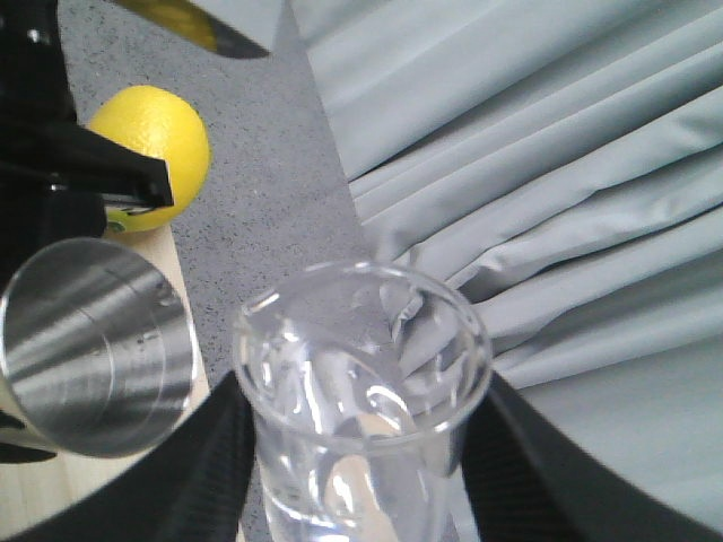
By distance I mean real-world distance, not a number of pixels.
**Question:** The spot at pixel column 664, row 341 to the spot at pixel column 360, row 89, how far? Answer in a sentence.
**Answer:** In the real scene, the spot at pixel column 664, row 341 and the spot at pixel column 360, row 89 are separated by 0.433 m, point to point.

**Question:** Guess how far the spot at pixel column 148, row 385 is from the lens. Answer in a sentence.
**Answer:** Relative to the camera, the spot at pixel column 148, row 385 sits at a depth of 0.128 m.

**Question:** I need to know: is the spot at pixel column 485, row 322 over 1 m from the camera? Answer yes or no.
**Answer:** no

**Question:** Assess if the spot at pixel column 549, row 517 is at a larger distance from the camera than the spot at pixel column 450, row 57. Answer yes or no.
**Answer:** no

